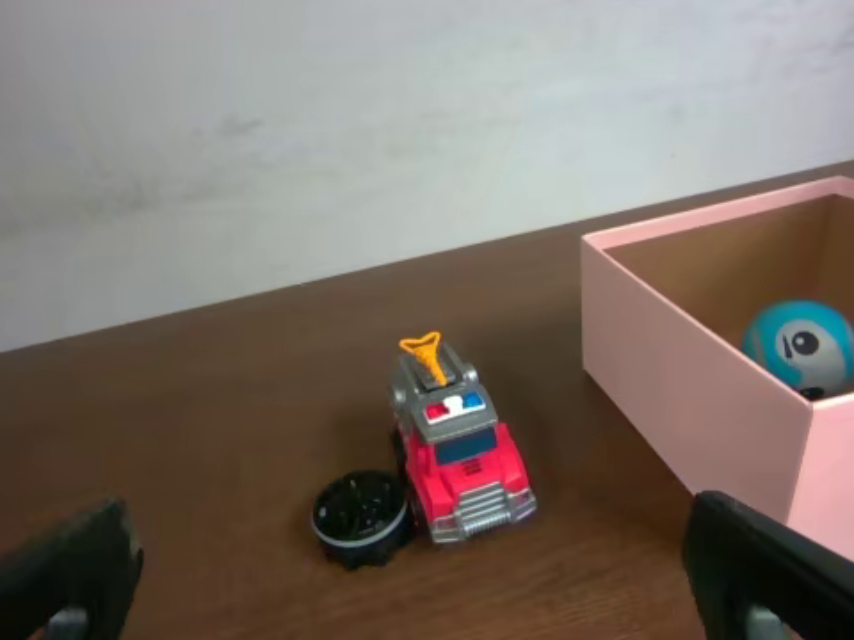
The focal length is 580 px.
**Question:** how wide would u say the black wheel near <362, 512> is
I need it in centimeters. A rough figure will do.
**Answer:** 5

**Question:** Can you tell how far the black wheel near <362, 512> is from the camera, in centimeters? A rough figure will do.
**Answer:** 30

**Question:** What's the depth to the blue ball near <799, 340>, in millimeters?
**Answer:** 307

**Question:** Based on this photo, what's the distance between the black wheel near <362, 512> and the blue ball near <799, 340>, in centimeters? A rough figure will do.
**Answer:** 25

